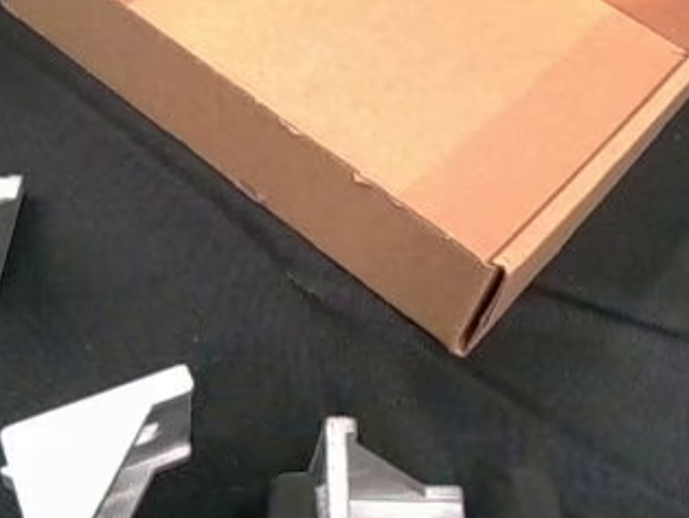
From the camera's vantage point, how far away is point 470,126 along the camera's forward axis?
0.985 feet

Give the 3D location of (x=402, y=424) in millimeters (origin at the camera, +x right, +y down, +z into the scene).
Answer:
(15, 43, 229)

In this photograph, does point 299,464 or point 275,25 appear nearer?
point 299,464

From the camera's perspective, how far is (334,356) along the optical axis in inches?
9.35

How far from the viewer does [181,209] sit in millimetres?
256

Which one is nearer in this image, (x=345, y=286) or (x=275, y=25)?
(x=345, y=286)

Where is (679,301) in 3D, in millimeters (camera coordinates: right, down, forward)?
(106, 13, 274)

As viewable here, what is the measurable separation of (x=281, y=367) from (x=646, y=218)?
0.462 ft

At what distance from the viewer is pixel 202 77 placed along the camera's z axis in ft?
0.80

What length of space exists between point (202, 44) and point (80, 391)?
5.39 inches

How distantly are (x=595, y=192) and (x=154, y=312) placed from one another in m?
0.13

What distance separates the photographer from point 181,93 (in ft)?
0.84

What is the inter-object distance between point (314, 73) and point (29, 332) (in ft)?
0.44

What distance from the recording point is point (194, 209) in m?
0.26

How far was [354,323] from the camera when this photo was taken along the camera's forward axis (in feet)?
0.80

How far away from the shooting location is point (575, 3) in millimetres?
361

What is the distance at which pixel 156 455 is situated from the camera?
205 mm

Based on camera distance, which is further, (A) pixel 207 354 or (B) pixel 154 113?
(B) pixel 154 113

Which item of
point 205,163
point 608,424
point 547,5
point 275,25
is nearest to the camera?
point 608,424

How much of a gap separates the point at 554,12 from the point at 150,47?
0.18m

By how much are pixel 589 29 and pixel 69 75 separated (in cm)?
20.7

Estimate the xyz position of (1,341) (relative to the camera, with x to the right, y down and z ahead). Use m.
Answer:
(-0.087, 0.021, 0.221)

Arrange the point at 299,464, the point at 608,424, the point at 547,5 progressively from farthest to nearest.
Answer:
the point at 547,5, the point at 608,424, the point at 299,464
